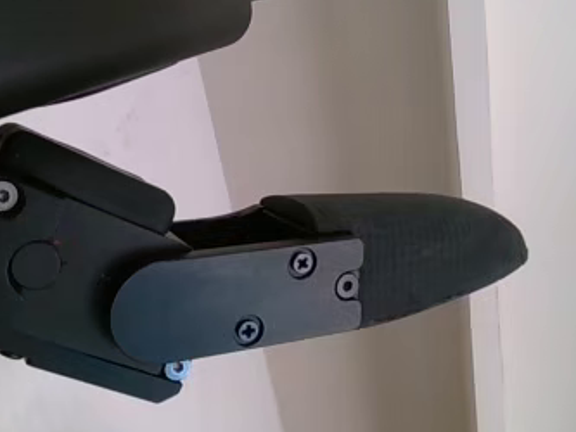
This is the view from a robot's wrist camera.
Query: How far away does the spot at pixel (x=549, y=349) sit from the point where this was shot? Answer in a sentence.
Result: Along the camera's viewing axis, the spot at pixel (x=549, y=349) is 64.1 cm out.
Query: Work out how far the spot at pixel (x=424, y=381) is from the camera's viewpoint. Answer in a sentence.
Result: The spot at pixel (x=424, y=381) lies at roughly 67.5 cm from the camera.
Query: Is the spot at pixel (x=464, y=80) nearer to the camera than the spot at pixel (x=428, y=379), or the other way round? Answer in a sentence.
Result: Looking at the spot at pixel (x=428, y=379) and the spot at pixel (x=464, y=80), what sits nearer the lens is the spot at pixel (x=464, y=80).
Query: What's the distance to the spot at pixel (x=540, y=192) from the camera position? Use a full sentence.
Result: The distance between the camera and the spot at pixel (x=540, y=192) comes out to 57.2 cm.
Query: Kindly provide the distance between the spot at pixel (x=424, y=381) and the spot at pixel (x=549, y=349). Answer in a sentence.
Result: Between the spot at pixel (x=424, y=381) and the spot at pixel (x=549, y=349), the distance is 11.3 cm.
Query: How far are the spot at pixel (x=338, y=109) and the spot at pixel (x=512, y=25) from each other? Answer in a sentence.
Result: The estimated distance from the spot at pixel (x=512, y=25) to the spot at pixel (x=338, y=109) is 14.0 cm.
